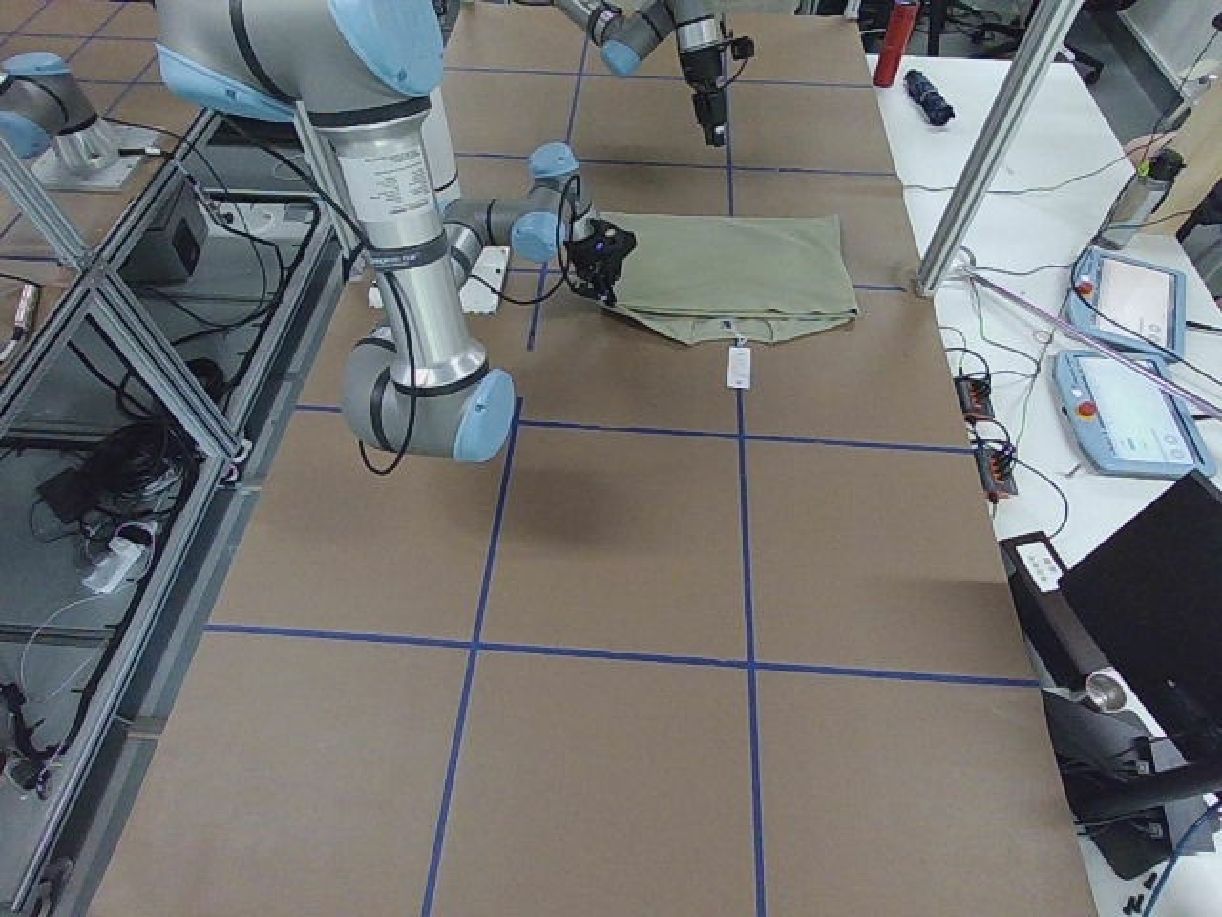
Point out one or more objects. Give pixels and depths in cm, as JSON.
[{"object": "red electronics board", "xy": [972, 392], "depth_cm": 137.6}, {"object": "black monitor stand", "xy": [1119, 780], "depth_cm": 97.3}, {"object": "aluminium frame post", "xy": [1047, 35], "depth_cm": 102.3}, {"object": "grey water bottle", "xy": [1156, 174], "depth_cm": 154.4}, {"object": "black laptop computer", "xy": [1140, 600], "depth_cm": 88.1}, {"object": "dark blue folded umbrella", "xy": [921, 88], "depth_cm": 203.2}]
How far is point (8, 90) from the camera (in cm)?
146.6
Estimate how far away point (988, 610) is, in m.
1.051
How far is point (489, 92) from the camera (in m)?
1.882
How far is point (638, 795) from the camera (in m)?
0.907
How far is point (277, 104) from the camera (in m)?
0.673
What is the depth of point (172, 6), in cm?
62.5
